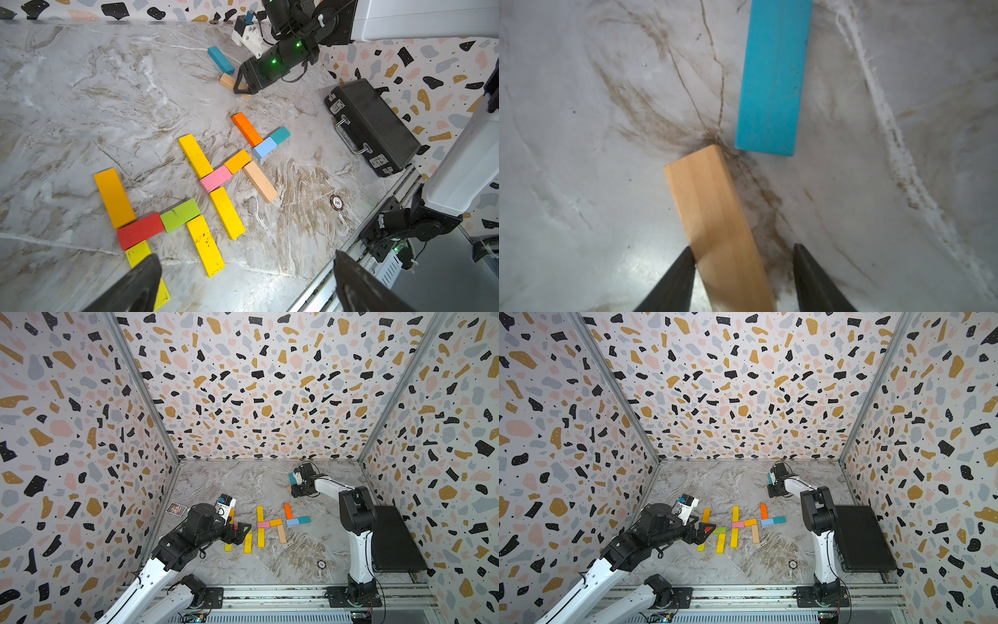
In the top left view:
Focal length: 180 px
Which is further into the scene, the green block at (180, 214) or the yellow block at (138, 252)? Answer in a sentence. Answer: The farther one is the green block.
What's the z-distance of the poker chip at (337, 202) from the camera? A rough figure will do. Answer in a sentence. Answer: I'd say 443 millimetres.
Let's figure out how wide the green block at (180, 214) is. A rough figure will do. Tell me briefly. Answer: 31 millimetres wide.
